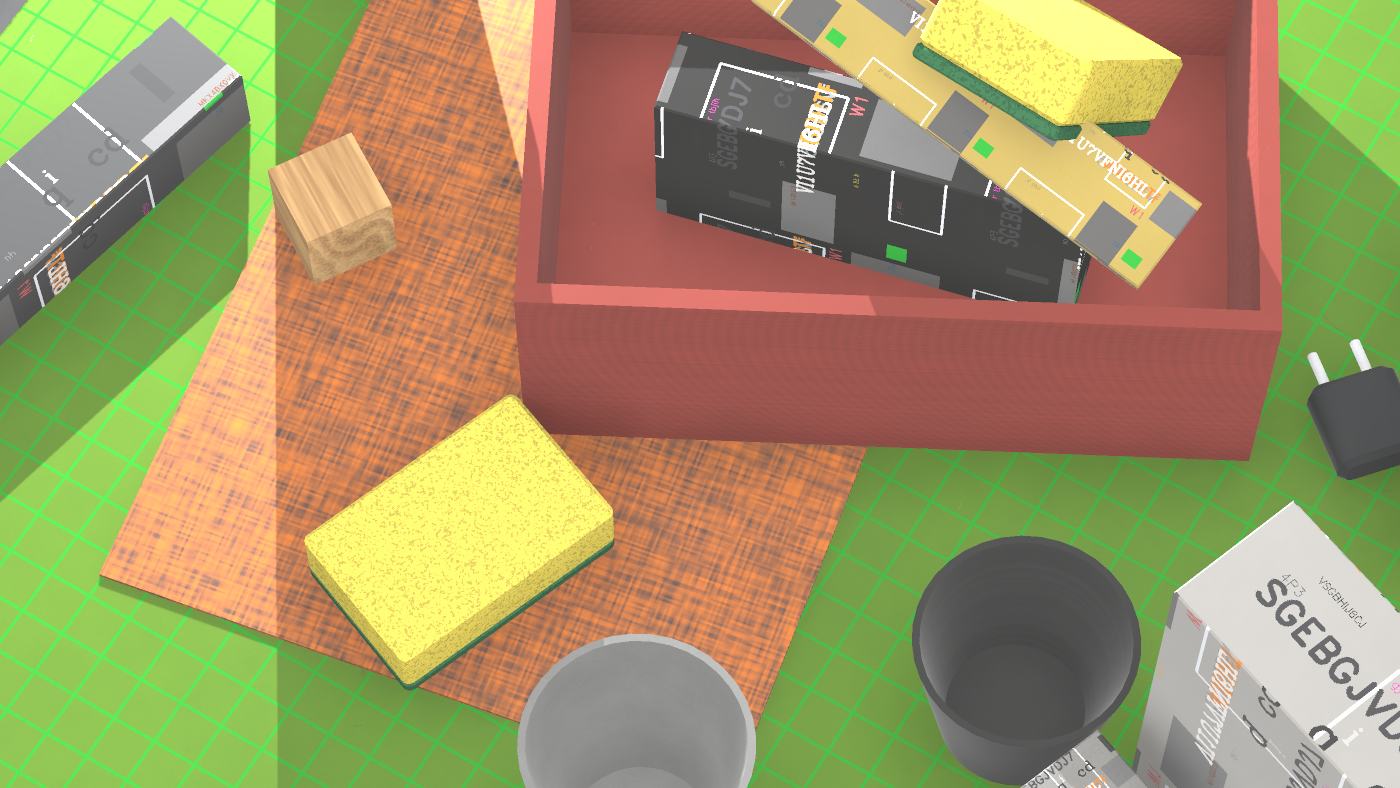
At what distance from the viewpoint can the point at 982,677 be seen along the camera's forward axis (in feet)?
5.89

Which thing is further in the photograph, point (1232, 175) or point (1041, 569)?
point (1232, 175)

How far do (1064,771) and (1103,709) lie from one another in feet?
0.18

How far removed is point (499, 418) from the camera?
181.0cm

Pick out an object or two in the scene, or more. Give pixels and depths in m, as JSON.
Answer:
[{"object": "charger", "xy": [1357, 416], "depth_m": 1.828}, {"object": "cube", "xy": [333, 208], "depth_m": 1.847}]

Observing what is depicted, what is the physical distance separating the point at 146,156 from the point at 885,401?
1.077 feet

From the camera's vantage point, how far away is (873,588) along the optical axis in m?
1.82

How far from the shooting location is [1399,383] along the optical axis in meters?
1.84

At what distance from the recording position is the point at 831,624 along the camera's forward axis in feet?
5.93

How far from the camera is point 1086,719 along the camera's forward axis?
1782 mm

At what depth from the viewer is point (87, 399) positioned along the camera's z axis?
185.4cm

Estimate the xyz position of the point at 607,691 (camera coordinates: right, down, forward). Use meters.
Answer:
(-0.036, 0.115, 1.721)

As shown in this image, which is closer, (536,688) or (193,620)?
(536,688)

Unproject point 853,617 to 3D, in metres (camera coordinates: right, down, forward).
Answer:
(0.063, 0.091, 1.810)

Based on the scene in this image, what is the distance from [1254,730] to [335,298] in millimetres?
467

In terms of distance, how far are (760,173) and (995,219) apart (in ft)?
0.33

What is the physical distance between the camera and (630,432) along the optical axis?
1.84m
